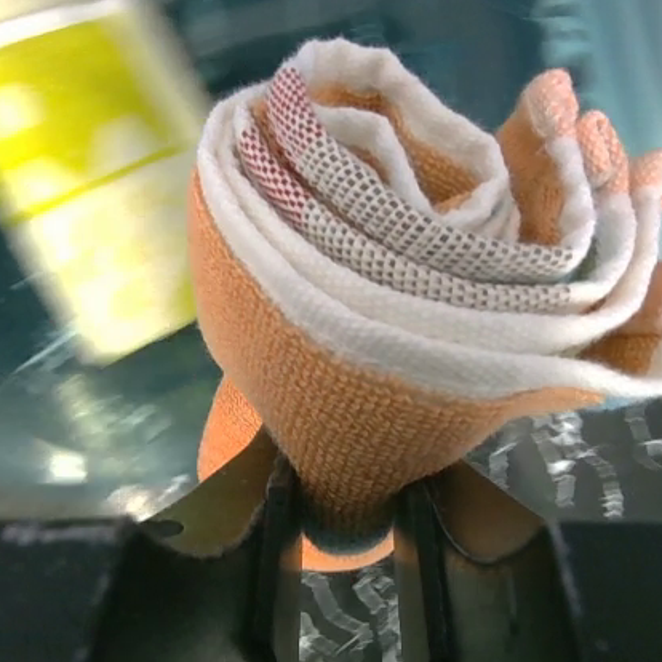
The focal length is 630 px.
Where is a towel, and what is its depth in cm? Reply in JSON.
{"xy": [419, 279], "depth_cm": 8.1}
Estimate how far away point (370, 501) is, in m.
0.103
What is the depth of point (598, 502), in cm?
33.5
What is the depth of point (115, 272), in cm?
23.1
